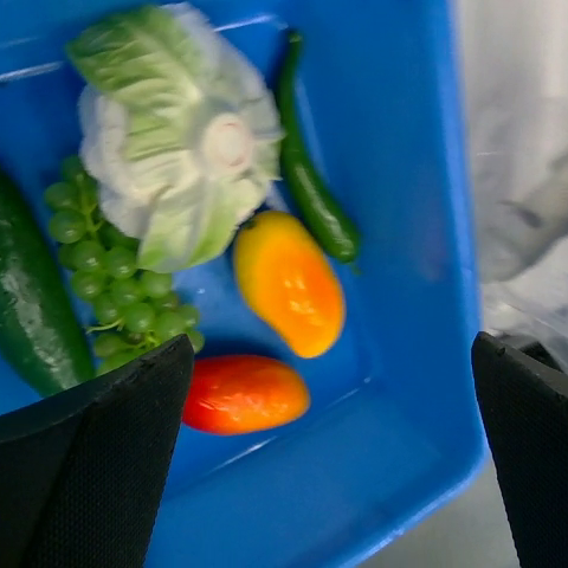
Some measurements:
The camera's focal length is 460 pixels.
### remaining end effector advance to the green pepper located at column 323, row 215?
6.7 in forward.

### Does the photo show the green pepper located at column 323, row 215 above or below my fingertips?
In the photo, the green pepper located at column 323, row 215 is above the fingertips.

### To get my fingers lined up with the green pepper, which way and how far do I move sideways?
Probably 0.3 in left.

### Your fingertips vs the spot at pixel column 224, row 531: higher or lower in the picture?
In the picture, the fingertips appear higher than the spot at pixel column 224, row 531.

